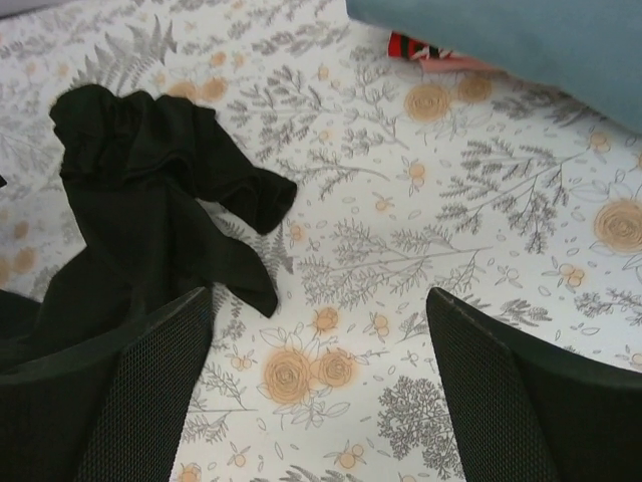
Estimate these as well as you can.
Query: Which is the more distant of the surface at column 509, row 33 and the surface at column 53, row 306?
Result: The surface at column 53, row 306.
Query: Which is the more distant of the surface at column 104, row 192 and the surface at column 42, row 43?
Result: The surface at column 42, row 43.
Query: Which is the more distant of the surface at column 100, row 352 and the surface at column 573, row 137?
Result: The surface at column 573, row 137.
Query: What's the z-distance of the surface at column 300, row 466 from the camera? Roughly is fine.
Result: ~30cm.
